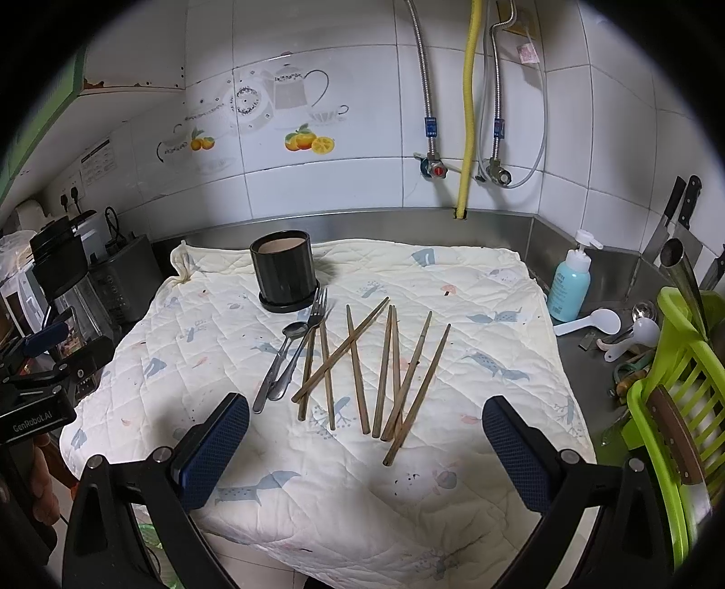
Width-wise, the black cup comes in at 4 inches.
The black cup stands 4 inches high.
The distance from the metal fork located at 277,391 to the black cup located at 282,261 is 8 inches.
